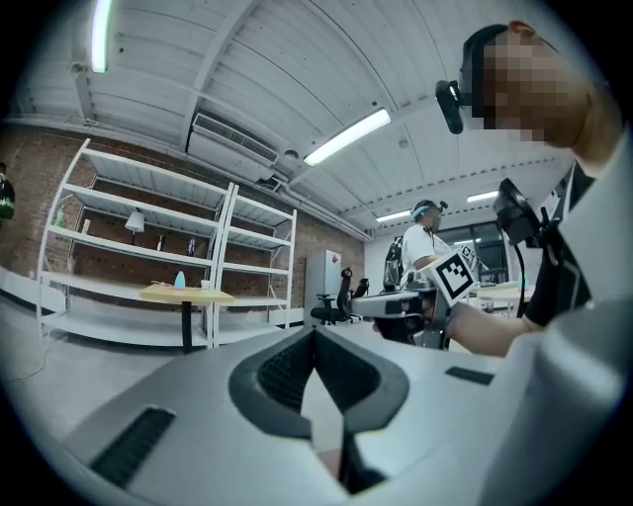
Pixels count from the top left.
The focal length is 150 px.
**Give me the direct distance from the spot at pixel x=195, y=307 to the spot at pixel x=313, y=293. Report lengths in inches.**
approx. 77.3 inches

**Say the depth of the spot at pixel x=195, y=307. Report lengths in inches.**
approx. 64.1 inches

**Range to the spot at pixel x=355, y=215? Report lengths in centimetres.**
approx. 379.5 centimetres

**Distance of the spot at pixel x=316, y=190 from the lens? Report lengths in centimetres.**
approx. 310.1 centimetres

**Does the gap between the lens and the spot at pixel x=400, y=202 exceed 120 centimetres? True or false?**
true

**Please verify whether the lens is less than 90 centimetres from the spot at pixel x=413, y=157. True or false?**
false

